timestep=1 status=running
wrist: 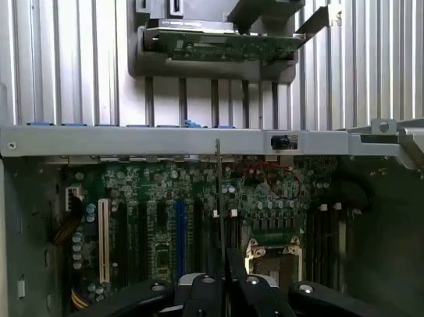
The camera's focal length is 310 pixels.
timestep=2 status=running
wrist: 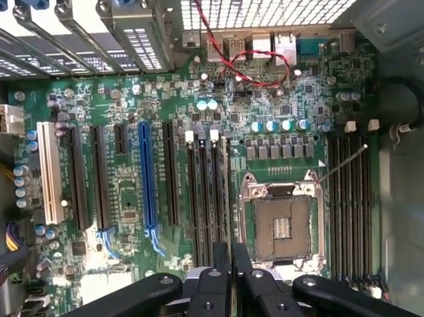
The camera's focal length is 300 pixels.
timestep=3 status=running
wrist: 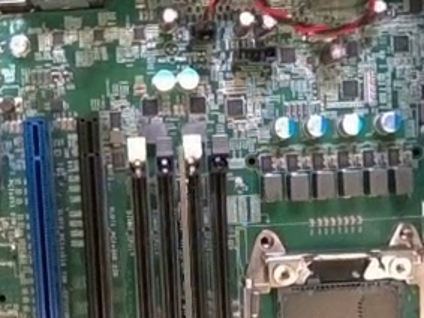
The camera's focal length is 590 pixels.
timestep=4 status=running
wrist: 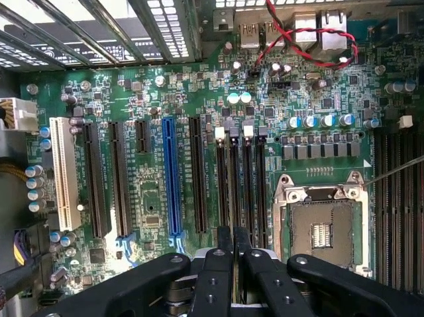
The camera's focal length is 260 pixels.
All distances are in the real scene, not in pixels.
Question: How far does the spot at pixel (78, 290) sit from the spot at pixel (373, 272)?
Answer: approximately 24.6cm

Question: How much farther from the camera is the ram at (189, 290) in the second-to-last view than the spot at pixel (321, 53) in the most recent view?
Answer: 5.2cm

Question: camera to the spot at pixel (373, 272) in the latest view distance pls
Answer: approximately 21.3cm

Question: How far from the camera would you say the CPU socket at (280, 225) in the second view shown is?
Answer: approximately 26.9cm

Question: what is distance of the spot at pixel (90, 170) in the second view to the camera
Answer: approximately 26.1cm

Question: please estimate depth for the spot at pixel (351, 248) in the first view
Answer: approximately 38.5cm

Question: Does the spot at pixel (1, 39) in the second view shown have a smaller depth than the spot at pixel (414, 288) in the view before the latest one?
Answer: yes

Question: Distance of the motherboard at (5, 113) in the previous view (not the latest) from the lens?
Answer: approximately 22.9cm

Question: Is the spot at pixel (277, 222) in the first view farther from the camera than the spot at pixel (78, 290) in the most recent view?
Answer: yes

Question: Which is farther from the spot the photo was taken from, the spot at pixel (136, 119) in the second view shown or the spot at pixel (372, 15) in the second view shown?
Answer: the spot at pixel (136, 119) in the second view shown

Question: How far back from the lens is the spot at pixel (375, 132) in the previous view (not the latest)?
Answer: approximately 24.6cm

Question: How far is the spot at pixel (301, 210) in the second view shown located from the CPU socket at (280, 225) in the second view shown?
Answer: approximately 2.3cm

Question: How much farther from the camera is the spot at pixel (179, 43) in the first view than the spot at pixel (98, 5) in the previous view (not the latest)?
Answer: 7.1cm

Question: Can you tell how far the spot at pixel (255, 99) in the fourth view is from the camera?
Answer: approximately 20.4cm

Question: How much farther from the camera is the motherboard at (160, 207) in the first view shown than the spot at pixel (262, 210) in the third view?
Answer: 9.3cm

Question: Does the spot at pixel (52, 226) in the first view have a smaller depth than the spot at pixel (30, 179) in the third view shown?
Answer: no

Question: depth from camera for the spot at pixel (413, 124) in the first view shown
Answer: approximately 27.6cm

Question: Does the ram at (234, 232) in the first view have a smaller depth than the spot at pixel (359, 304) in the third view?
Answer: no

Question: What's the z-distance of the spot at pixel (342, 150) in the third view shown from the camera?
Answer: approximately 24.5cm

